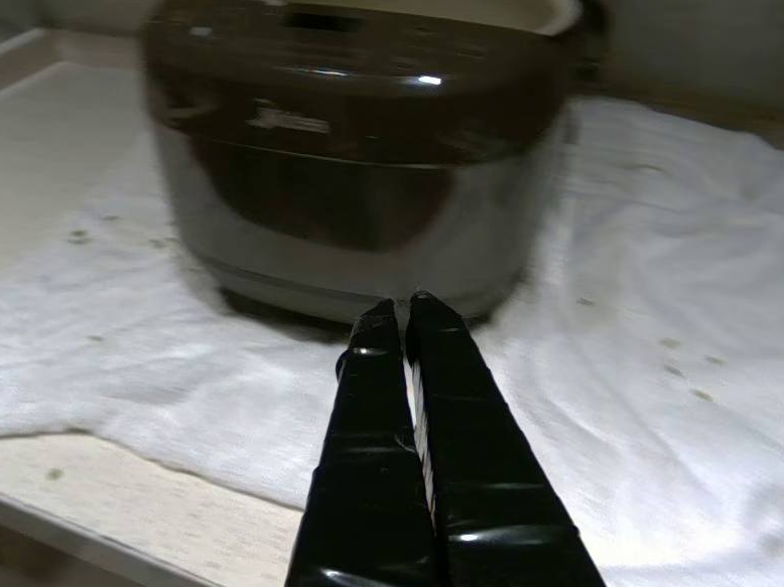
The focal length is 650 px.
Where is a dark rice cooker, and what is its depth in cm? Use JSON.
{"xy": [359, 154], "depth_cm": 32.1}
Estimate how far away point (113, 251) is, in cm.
53.5
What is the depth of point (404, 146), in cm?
31.4
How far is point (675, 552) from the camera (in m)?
0.322
